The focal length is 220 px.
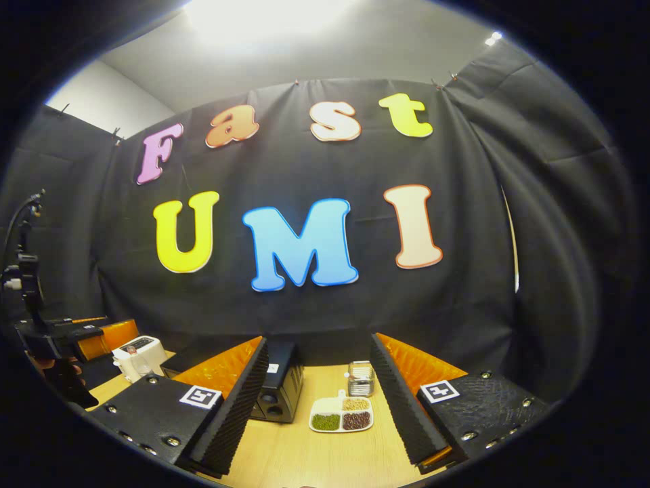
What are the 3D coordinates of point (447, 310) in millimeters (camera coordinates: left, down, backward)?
(-456, 273, -670)

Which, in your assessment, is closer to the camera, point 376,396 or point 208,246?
point 376,396

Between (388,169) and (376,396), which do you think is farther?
(388,169)

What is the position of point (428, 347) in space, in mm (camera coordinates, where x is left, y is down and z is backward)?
(-400, 440, -671)

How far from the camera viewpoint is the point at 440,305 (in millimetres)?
670

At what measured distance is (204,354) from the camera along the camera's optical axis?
468 millimetres

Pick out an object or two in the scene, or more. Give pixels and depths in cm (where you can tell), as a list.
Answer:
- oven [281, 386]: 35.6 cm
- toaster [135, 355]
- small clear container [359, 378]

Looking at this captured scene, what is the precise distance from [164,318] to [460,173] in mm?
1335

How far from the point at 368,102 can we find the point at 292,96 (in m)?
0.323

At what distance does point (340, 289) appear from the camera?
0.673 meters

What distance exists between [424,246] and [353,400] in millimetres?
580

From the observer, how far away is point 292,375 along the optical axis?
1.494 ft

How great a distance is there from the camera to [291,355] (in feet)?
1.609

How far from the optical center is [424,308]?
2.192 ft

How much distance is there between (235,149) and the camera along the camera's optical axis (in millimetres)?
693

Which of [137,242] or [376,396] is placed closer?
[376,396]

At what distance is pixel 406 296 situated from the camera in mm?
667

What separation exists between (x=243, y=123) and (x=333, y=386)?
3.705 ft
